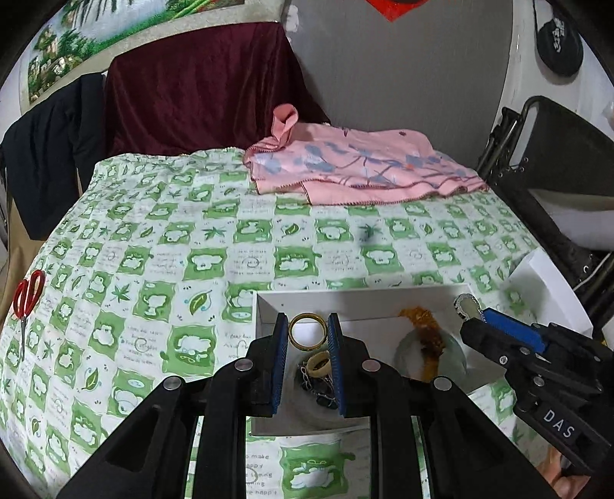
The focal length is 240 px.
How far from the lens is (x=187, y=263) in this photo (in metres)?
0.225

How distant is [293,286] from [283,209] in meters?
0.118

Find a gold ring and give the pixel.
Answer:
[307, 331]

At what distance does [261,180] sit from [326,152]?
0.502ft

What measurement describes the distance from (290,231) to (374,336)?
15.0cm

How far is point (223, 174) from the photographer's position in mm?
353

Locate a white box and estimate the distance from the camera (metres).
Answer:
(265,307), 0.167 metres

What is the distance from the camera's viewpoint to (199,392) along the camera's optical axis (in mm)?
69

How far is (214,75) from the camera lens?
1.074 feet

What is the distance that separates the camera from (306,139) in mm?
506

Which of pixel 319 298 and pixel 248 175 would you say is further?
pixel 248 175

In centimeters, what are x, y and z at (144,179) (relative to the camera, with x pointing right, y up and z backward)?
(-30.7, 15.4, -34.6)

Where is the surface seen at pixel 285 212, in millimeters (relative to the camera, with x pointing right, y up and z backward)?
(-29, 62, -294)

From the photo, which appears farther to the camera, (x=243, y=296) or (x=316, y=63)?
(x=316, y=63)

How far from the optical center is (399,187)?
13.82 inches

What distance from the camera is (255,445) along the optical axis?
120 millimetres

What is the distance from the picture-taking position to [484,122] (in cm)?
56.8

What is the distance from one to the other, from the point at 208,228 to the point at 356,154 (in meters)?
0.306

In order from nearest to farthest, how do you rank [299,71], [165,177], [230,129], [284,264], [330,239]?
1. [284,264]
2. [330,239]
3. [165,177]
4. [230,129]
5. [299,71]
